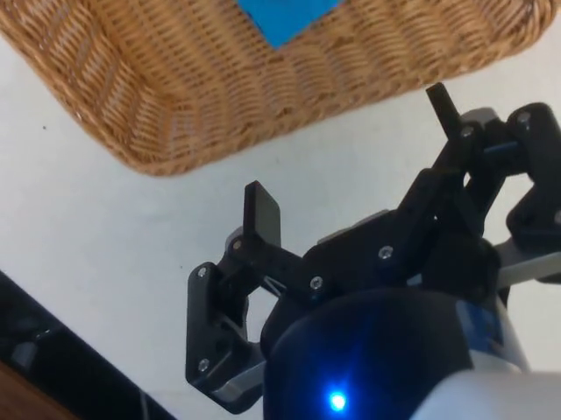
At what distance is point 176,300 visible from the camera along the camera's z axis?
1.885 ft

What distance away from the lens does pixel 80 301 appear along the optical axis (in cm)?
58.4

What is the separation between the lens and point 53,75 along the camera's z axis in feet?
1.083

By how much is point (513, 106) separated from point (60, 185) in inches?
14.88

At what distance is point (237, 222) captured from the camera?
1.618 feet

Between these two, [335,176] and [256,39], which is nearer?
[256,39]

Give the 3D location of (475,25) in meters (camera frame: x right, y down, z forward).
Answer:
(0.115, -0.116, 0.320)

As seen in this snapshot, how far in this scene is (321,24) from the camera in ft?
1.169

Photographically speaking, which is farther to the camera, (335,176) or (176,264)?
(176,264)

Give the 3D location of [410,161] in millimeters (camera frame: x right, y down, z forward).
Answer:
(105, -48, 437)

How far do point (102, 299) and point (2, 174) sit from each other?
17.5cm

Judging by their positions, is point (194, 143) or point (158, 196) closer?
point (194, 143)

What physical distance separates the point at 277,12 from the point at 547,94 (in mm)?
219

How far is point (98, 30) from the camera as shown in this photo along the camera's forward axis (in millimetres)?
357

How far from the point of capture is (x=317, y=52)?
0.360m

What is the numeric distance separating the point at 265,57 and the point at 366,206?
0.552 ft

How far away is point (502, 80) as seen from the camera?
1.261 feet

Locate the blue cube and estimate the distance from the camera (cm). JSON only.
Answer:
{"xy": [286, 18], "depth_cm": 29.5}
